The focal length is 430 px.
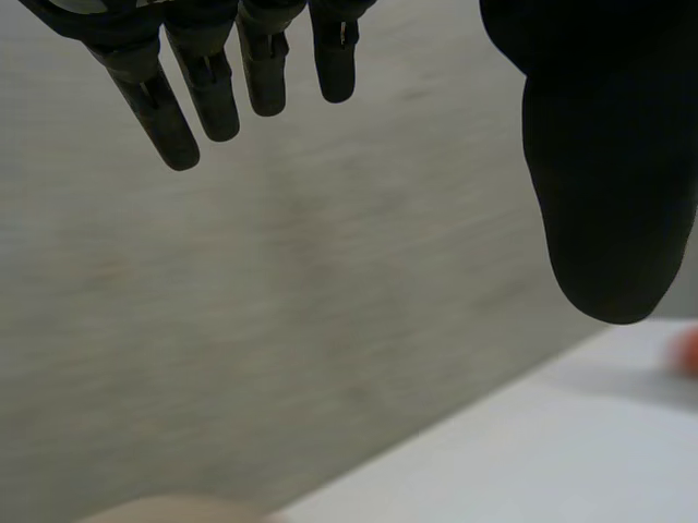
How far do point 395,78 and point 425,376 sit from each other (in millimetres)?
529

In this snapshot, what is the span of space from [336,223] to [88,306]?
0.374 meters

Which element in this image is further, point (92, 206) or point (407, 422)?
point (407, 422)

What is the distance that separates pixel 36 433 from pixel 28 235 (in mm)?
252

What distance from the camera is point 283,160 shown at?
2.229ft

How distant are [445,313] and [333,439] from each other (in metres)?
0.285

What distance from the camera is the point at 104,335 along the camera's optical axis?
0.571 metres

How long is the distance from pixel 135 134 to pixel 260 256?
0.809 ft

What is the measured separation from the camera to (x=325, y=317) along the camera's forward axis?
68.0cm

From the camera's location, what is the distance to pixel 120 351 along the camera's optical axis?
0.576 m

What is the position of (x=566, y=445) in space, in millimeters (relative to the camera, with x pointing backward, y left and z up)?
(-537, -274, -228)

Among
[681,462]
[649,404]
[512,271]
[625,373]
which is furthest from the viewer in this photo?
[512,271]

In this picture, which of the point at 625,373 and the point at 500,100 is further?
the point at 500,100

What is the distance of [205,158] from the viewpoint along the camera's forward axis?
2.094ft

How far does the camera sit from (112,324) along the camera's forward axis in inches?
22.68

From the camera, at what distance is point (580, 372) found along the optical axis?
2.405 ft

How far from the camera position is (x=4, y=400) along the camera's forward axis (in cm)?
52.8

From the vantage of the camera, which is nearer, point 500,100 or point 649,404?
point 649,404

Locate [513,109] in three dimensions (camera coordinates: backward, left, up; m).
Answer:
(-0.857, -0.328, 0.314)

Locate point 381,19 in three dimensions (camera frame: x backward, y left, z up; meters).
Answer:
(-0.767, -0.056, 0.445)

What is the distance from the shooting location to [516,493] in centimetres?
48.2

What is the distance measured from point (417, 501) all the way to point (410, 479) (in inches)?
2.19

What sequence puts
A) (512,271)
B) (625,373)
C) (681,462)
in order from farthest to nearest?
1. (512,271)
2. (625,373)
3. (681,462)
